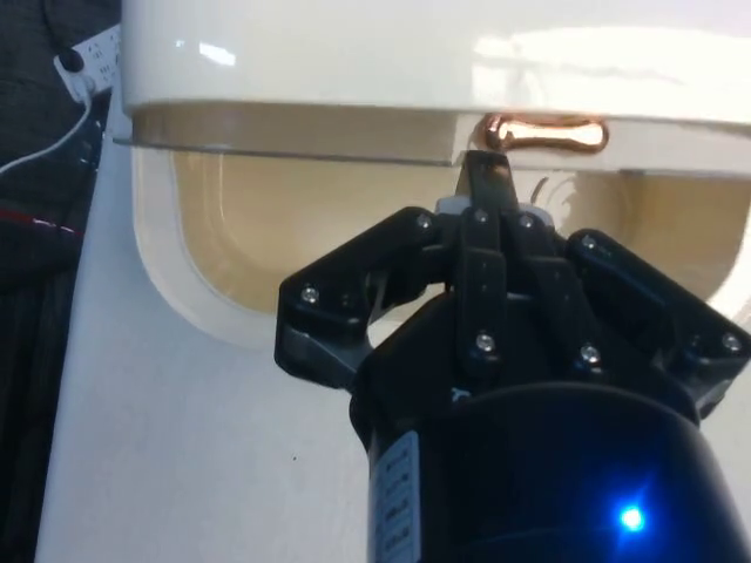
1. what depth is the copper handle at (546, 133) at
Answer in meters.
about 0.244 m
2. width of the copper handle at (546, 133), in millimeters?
about 11 mm
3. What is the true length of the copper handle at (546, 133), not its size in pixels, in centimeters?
about 4.5 cm
